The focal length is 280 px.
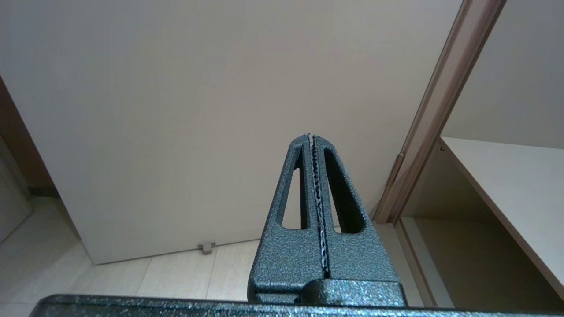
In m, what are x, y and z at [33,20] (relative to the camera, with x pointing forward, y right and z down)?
(0.437, -0.394, -0.218)

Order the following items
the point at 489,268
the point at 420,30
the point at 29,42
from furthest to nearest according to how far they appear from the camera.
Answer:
1. the point at 489,268
2. the point at 420,30
3. the point at 29,42

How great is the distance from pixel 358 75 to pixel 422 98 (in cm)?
20.0

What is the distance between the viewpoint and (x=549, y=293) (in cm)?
80.4

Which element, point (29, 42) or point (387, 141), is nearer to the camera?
point (29, 42)

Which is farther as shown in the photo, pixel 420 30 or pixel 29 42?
pixel 420 30

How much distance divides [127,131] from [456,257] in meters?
0.987

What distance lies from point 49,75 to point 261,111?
395mm

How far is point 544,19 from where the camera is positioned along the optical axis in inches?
22.39

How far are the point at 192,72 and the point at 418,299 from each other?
84.0 centimetres

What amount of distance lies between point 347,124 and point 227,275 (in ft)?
1.755

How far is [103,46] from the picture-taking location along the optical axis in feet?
1.615

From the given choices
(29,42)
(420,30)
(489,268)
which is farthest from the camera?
(489,268)

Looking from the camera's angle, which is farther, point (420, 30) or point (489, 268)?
point (489, 268)

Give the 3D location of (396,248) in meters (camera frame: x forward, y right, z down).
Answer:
(0.931, 0.371, 0.295)

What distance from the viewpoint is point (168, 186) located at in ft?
2.299

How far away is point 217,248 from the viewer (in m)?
0.869

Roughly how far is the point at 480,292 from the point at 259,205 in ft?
2.219

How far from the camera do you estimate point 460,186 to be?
2.851ft

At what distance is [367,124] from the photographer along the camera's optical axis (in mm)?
734

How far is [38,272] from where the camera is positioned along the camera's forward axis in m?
0.765

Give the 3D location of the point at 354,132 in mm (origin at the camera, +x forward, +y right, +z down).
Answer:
(740, 185, -72)

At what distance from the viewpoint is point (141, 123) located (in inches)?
23.43
